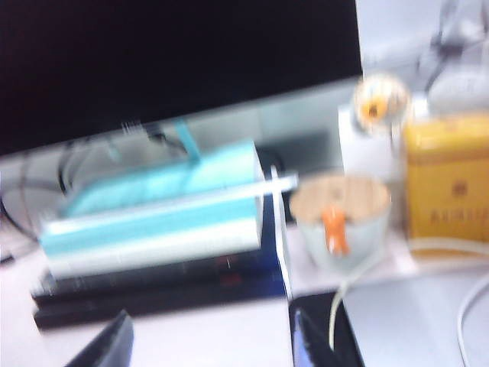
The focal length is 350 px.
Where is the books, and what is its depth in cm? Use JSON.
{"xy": [153, 228], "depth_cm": 39.4}
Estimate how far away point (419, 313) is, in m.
0.298
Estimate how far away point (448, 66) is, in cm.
51.2
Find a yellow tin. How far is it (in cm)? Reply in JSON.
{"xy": [447, 180], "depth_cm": 33.2}
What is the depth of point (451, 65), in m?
0.510
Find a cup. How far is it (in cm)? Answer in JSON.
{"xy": [339, 222], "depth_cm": 32.8}
